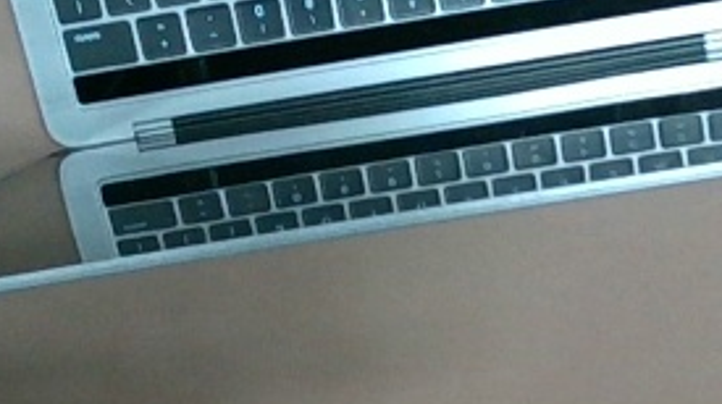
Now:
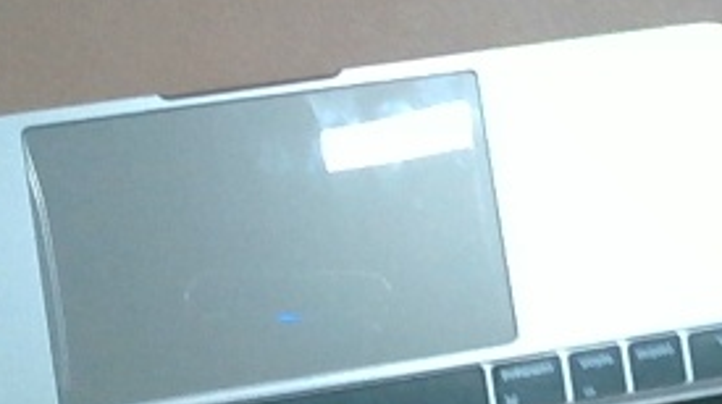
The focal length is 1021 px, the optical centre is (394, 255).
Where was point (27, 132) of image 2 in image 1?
out of view
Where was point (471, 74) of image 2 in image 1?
out of view
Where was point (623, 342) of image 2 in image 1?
out of view
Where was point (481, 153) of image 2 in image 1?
out of view
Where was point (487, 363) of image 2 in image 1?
out of view
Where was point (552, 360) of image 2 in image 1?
out of view
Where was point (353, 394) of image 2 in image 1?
out of view
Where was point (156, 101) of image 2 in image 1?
out of view
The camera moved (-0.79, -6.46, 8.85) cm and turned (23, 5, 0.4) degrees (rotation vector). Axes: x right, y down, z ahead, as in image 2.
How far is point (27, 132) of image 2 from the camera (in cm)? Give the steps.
Same point in image 1: out of view, so can't triangulate
Depth ~ 29.4 cm
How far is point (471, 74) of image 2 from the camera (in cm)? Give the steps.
Same point in image 1: out of view, so can't triangulate
Depth ~ 30.9 cm
